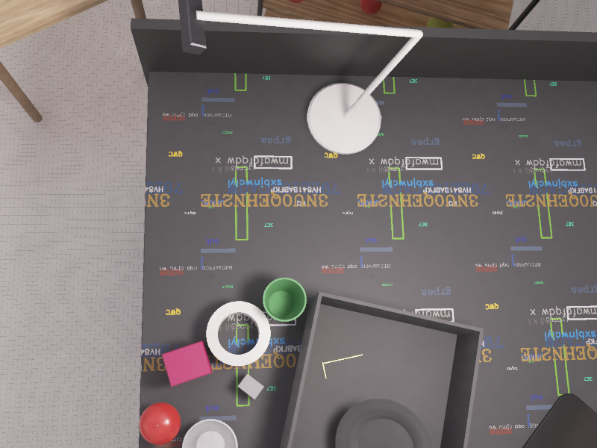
Prompt: How far into the scene is the block at pixel column 186, row 364, counting from the camera?
Response: 1.11 m

Prompt: How far is the cup at pixel column 284, row 299 from where the picture was taken?
Response: 1.23 m

Prompt: Please determine how far apart the cup at pixel column 284, row 299 and point column 587, row 422 are.
Response: 0.63 m

Prompt: Depth estimate for point column 539, row 431, please.
Response: 1.22 m

Prompt: depth from camera for point column 32, row 443
Response: 1.72 m

